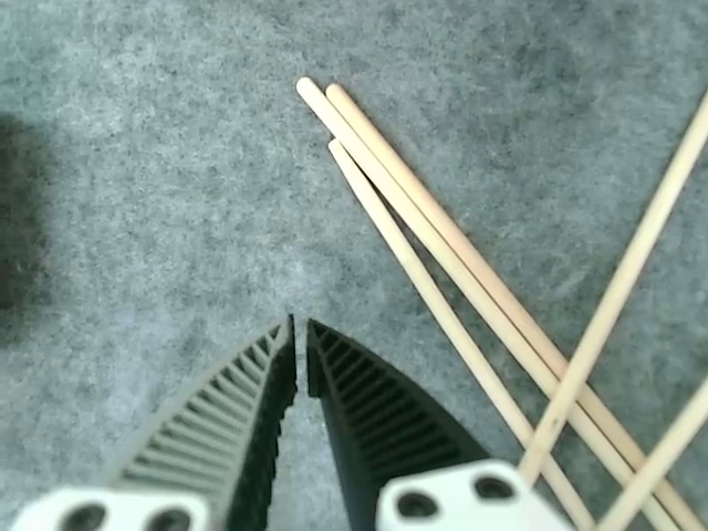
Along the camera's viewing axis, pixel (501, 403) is 15.0 cm out.
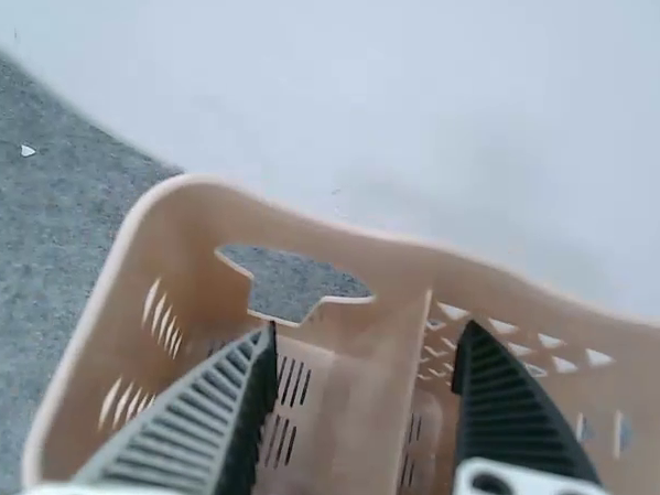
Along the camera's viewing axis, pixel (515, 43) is 36.2 cm out.
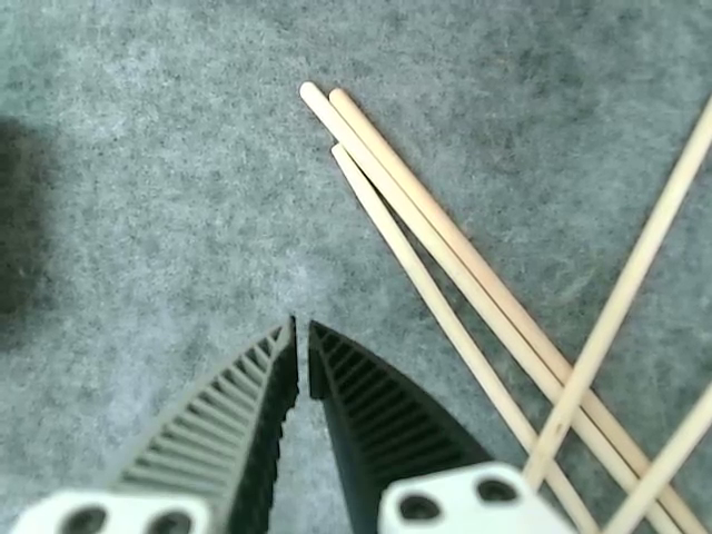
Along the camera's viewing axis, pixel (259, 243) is 15.8 cm out.
